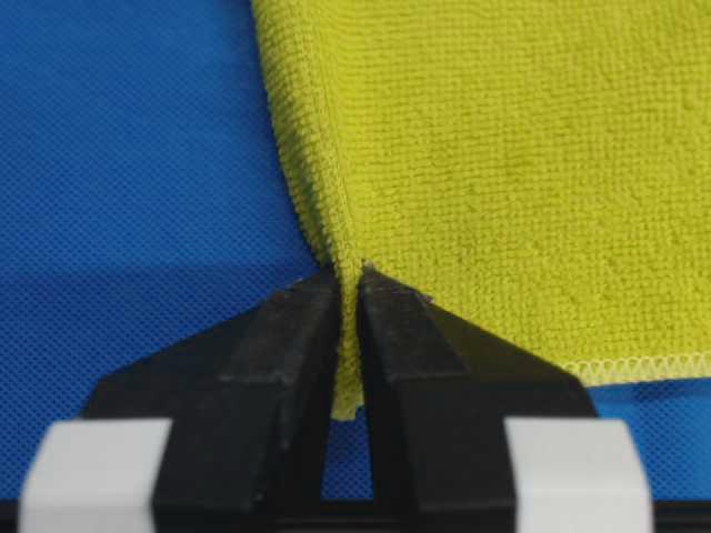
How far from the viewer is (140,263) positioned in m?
0.161

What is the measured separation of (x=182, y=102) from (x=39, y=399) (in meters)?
0.074

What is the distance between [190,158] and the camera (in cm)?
16.4

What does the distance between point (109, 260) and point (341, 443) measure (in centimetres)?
7.0

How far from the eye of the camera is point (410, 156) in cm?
17.4

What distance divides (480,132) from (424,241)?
0.030 meters

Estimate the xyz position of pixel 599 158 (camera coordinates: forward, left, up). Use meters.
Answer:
(0.172, -0.063, 0.025)

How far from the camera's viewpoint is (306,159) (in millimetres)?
163

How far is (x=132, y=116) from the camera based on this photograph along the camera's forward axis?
0.164 metres

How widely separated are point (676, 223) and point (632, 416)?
0.158ft

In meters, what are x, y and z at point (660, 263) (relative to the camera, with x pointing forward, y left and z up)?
(0.169, -0.076, 0.000)

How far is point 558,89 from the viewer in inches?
6.86

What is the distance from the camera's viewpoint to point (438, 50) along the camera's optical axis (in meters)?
0.176

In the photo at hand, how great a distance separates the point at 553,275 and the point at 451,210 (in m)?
0.029

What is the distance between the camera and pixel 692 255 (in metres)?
0.169

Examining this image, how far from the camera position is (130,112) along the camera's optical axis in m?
0.164

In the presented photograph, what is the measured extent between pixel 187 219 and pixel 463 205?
0.066 m

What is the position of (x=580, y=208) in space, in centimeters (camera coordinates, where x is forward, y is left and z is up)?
(17.1, -5.8, 1.3)
